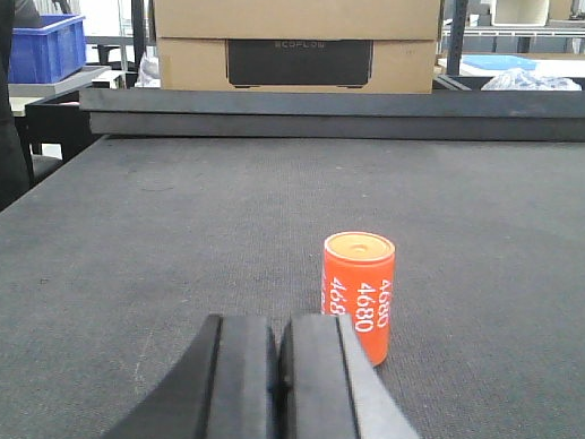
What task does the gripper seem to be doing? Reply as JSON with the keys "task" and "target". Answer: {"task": "approaching an object, perhaps to pick it up", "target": "orange cylinder"}
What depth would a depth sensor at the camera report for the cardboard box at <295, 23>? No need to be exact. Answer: 86 cm
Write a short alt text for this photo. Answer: Gripper near an orange cylinder on a dark tabletop
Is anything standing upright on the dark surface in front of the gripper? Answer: Yes, a single object is standing upright there.
